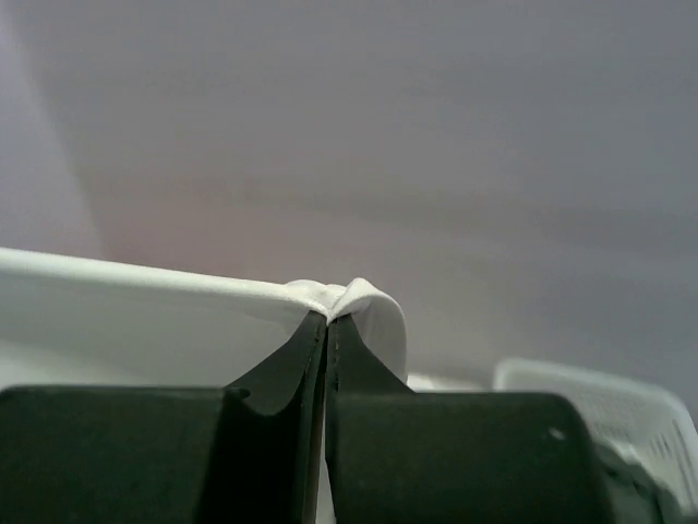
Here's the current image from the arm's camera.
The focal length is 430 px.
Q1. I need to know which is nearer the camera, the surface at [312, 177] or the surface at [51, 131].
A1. The surface at [312, 177], I think.

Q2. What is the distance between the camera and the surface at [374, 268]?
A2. Around 74.2 centimeters.

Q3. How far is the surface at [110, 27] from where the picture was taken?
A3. About 64.2 centimeters.

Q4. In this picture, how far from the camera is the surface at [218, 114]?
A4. It's about 66.7 centimeters away.

